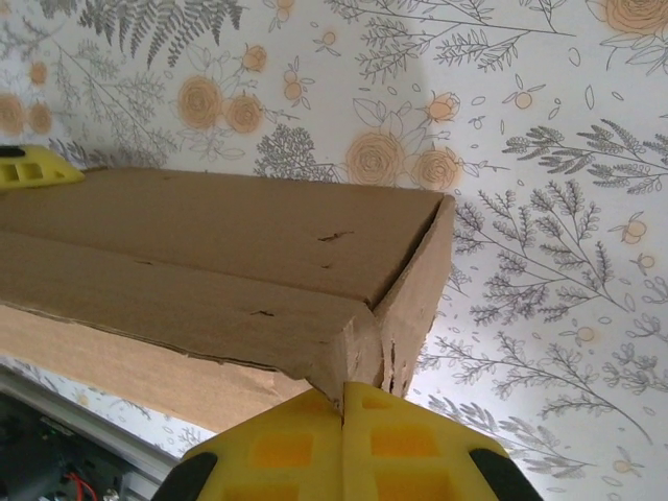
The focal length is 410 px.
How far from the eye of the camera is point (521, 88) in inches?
9.51

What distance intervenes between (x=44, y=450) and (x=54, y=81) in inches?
14.20

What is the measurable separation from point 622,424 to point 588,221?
130mm

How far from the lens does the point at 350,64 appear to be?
0.894 feet

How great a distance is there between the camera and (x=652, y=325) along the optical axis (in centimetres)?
23.9

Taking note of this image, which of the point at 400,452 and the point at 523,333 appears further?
the point at 523,333

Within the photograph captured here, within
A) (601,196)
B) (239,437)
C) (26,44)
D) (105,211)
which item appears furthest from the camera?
(26,44)

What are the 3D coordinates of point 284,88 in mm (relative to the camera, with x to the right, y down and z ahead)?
(-38, -116, 290)

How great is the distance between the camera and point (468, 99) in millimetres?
252

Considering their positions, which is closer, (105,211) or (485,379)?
(105,211)

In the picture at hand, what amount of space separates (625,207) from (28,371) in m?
0.565

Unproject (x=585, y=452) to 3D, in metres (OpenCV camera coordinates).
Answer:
(0.162, 0.132, 0.263)

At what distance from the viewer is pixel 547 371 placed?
0.262 m

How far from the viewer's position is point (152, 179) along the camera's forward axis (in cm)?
29.1

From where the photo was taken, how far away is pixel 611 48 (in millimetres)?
224

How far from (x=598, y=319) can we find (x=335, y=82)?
227 mm

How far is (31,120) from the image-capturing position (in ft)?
1.233
